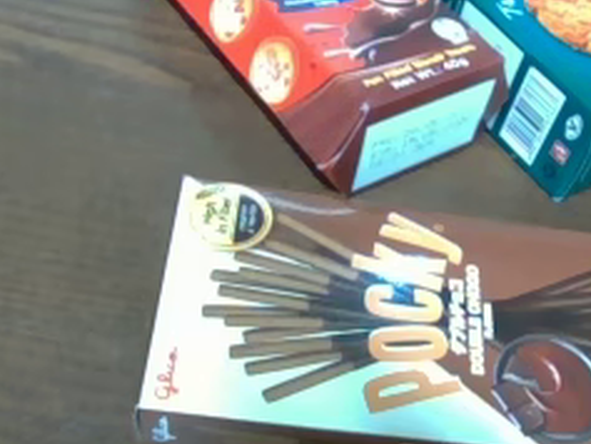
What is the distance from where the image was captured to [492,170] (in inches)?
11.34

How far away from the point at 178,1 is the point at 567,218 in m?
0.16

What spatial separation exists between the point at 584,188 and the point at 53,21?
0.667ft

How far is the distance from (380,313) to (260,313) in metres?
0.03

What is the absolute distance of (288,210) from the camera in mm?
226

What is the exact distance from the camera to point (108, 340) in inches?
8.89

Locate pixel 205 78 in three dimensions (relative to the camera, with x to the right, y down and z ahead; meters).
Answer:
(-0.032, -0.051, 0.301)

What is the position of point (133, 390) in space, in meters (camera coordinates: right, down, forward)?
(-0.044, 0.046, 0.217)

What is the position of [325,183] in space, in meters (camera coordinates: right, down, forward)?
(0.010, -0.012, 0.273)

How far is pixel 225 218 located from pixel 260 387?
2.04 inches

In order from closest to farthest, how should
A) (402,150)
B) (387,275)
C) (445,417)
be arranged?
(445,417)
(387,275)
(402,150)

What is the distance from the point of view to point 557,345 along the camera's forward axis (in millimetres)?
208

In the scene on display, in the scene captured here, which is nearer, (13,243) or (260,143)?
(13,243)

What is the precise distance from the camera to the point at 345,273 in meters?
0.21

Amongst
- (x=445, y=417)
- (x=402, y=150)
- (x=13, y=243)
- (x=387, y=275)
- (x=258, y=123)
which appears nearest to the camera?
(x=445, y=417)

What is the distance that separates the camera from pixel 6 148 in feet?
0.88

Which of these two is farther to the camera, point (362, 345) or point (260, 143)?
point (260, 143)

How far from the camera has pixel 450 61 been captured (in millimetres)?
262

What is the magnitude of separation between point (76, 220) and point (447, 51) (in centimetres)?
12.9

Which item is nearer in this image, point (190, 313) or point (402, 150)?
point (190, 313)

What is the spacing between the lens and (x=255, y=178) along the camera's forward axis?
27.3cm

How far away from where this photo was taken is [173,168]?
0.888 feet

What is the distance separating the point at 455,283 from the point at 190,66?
0.14 meters
